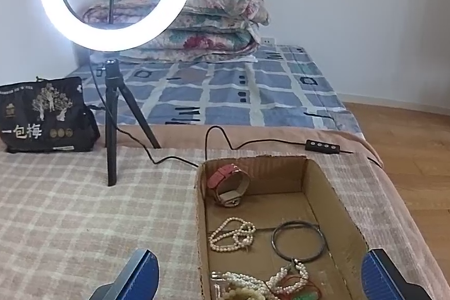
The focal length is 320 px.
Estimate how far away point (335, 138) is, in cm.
68.3
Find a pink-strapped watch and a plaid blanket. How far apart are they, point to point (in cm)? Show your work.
Pink-strapped watch: at (228, 185), depth ≈ 45.4 cm
Plaid blanket: at (15, 239), depth ≈ 35.2 cm
Offset across the image ≈ 31.9 cm
Depth offset = 45.4 − 35.2 = 10.2 cm
Total distance = √(offset across the image² + depth offset²) = √(31.9² + 10.2²) = 33.5 cm
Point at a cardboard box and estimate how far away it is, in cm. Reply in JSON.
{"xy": [291, 187], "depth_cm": 49.2}
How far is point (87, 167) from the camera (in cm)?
51.7
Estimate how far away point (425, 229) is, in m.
0.925
